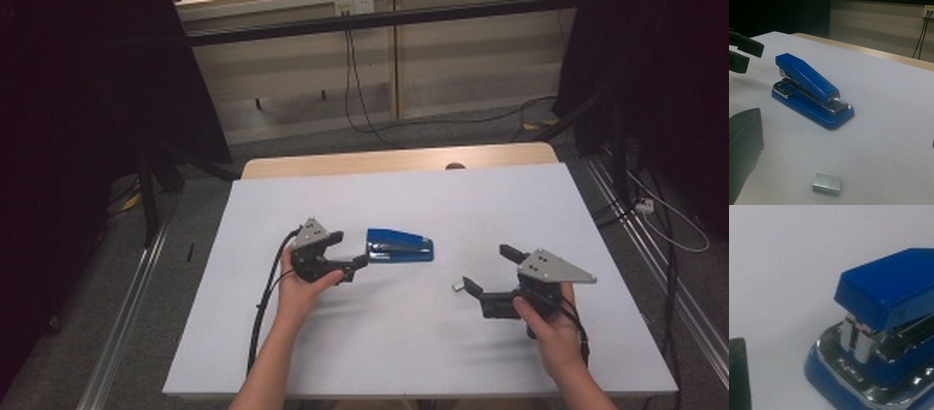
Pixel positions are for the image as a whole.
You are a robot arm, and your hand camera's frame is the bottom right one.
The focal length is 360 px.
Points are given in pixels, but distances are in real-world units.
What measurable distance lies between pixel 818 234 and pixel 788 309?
0.091 meters

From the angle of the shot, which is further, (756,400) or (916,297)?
(756,400)

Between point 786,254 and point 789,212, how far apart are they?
0.212 feet

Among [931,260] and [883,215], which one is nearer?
[931,260]

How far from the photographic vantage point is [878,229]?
29.2 centimetres

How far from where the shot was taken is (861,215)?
1.013 ft

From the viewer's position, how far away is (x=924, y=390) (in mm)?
152

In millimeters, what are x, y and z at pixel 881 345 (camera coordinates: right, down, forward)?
(21, 16, 147)

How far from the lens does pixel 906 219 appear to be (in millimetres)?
310

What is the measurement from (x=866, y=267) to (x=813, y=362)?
0.051 meters

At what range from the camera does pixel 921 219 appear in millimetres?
313

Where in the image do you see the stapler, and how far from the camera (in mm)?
[918,334], 159 mm

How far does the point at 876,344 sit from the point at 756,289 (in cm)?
10.3

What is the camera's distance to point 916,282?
141 mm

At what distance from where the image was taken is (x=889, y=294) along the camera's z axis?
0.434 ft

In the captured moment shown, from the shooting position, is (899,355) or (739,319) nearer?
(899,355)

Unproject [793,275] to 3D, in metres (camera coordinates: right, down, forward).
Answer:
(-0.024, -0.020, 0.234)

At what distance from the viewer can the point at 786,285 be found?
22.5cm
